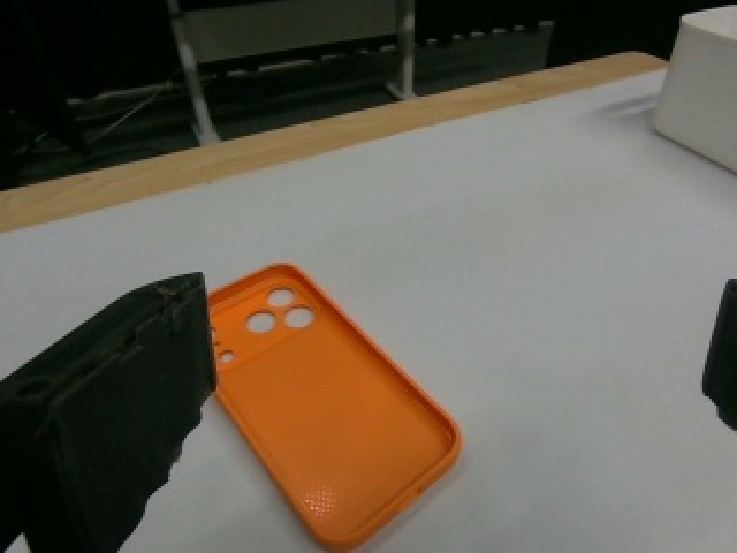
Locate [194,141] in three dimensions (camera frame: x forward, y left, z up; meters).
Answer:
(1.707, 0.569, 0.446)

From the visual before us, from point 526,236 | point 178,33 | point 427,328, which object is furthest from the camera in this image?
point 178,33

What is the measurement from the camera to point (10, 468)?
5.9 centimetres

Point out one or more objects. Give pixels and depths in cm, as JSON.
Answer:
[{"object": "case", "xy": [328, 399], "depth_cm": 24.2}]

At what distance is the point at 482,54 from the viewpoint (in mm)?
2296

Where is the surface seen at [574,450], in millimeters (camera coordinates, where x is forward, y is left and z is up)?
(218, -93, -79)

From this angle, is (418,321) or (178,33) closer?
(418,321)

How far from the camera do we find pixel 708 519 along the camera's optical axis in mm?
193

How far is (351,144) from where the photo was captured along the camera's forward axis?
1.524ft

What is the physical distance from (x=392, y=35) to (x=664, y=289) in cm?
189.3

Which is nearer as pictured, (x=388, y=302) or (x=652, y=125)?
(x=388, y=302)

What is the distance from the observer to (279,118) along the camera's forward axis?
184.0 centimetres

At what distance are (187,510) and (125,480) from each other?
6.35 inches

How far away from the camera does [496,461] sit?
0.22 meters

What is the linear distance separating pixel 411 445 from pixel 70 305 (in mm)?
210

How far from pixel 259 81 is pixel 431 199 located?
75.15 inches

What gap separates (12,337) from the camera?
0.28 metres

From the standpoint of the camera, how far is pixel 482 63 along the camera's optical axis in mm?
2220
